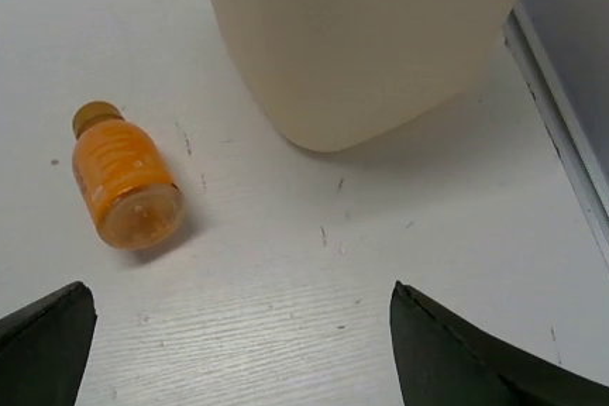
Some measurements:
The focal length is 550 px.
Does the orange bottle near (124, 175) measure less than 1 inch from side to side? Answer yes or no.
No
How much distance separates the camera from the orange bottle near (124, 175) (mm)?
359 millimetres
